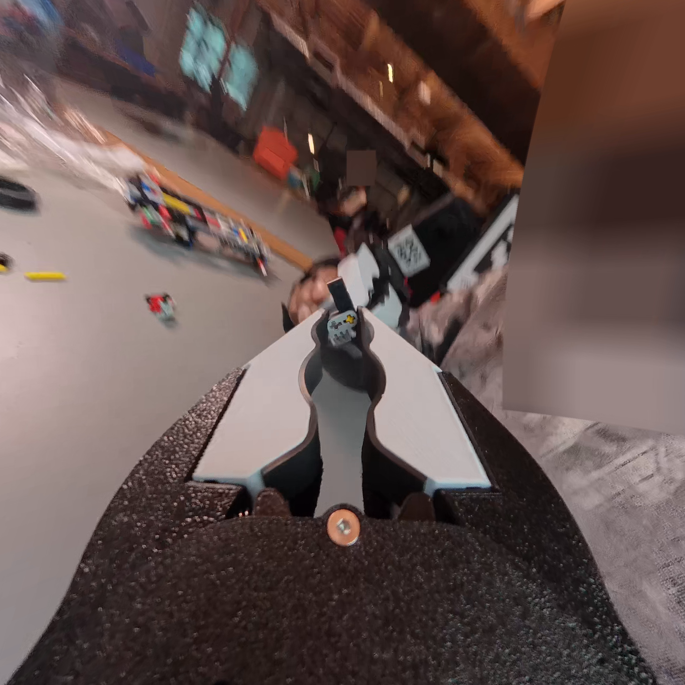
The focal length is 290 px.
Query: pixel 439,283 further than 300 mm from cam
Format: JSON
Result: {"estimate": true}
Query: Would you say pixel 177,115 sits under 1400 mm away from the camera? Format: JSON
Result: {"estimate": false}
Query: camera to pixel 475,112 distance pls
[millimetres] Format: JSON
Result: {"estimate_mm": 3602}
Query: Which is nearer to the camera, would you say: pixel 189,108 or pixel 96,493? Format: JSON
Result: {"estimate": "pixel 96,493"}
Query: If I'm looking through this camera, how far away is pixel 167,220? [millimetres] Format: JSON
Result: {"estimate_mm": 373}
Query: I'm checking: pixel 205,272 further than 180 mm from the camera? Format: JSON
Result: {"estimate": true}
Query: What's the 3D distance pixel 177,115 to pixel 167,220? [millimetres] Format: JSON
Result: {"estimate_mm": 4305}
